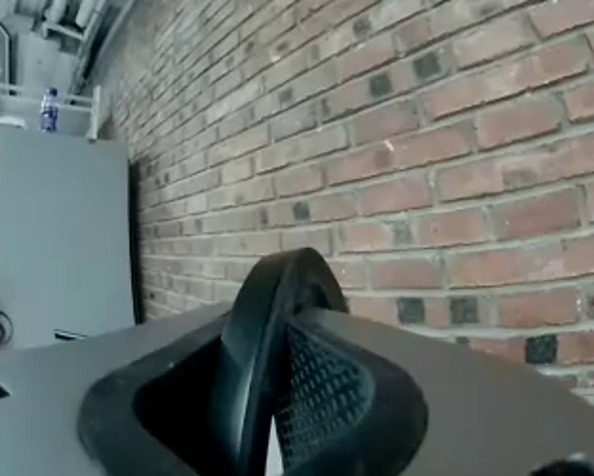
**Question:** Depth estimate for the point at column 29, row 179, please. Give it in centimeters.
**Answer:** 67.0

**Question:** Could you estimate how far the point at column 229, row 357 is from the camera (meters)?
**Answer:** 0.093

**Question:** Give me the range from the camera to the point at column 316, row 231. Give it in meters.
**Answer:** 0.513

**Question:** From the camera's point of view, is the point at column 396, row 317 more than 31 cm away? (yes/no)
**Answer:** yes

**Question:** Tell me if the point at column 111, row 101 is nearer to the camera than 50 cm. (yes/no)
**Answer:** no

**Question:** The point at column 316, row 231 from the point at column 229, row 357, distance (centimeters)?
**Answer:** 42.7

